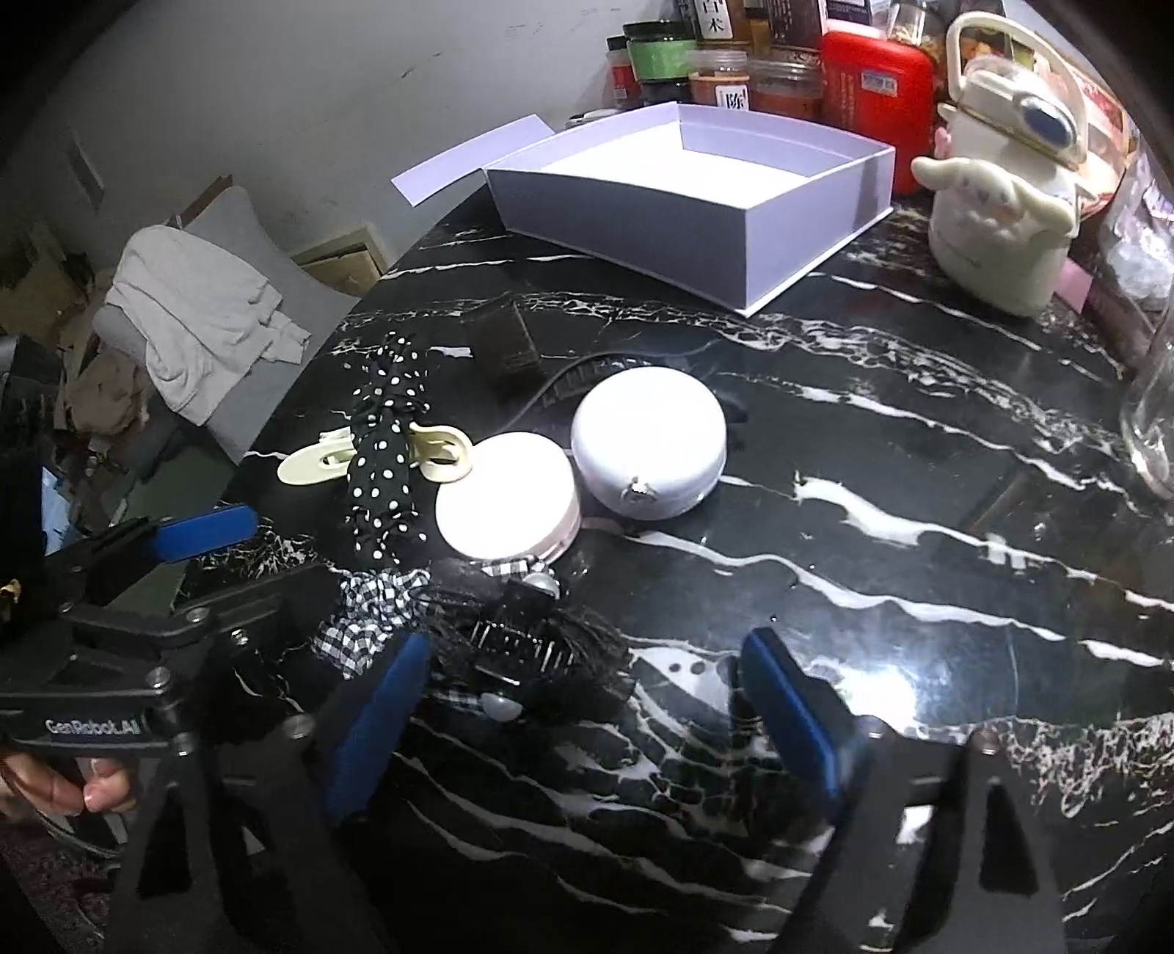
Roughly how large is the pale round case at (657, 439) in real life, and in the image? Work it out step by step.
True size ≈ 4.9 cm
Edge pixels: (580, 473), (723, 412)
Size in the image = √((723 - 580)² + (473 - 412)²) = 155 px
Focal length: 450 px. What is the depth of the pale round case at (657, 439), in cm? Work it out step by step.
Distance = focal length × true size / size in the image = 450 × 4.9 / 155 = 14.2 cm
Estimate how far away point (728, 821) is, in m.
0.103
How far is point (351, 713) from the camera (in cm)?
7.3
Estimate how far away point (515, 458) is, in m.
0.156
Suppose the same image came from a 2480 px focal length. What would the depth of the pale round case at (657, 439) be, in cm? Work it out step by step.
Distance = focal length × true size / size in the image = 2480 × 4.9 / 155 = 78.4 cm
